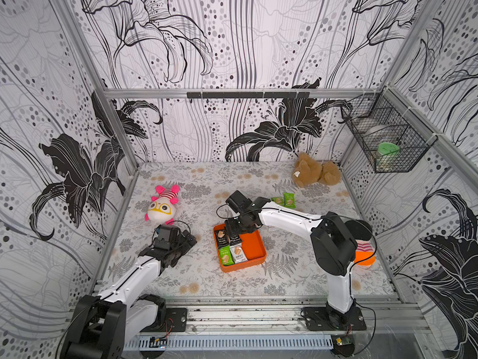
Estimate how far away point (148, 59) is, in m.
0.85
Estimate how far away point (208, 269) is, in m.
0.87
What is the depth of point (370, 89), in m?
0.94
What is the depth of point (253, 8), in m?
0.73
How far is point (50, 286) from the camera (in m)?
0.69
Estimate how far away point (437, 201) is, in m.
0.71
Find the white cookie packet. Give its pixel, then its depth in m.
(239, 256), 0.870 m
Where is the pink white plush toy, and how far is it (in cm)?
(162, 208), 96.1 cm
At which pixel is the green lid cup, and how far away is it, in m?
(386, 154), 0.730 m
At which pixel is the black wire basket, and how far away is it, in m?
(393, 141), 0.831 m
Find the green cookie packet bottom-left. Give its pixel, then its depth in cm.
(226, 256), 86.8 cm
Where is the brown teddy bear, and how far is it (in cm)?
(308, 172), 106.9 cm
